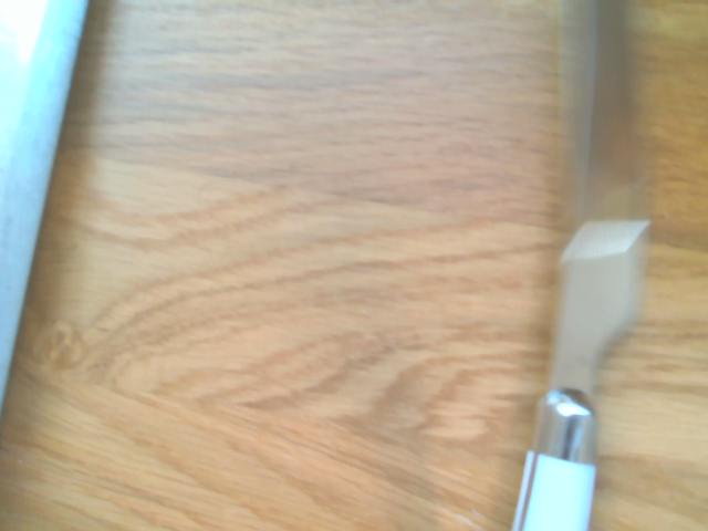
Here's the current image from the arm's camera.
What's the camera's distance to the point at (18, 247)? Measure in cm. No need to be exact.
14 cm
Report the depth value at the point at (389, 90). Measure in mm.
153 mm
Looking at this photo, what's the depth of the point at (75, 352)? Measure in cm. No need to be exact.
14 cm
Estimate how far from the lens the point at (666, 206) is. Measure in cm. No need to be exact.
15 cm
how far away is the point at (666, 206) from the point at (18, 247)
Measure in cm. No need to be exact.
14 cm
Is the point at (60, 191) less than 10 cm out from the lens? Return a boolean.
false
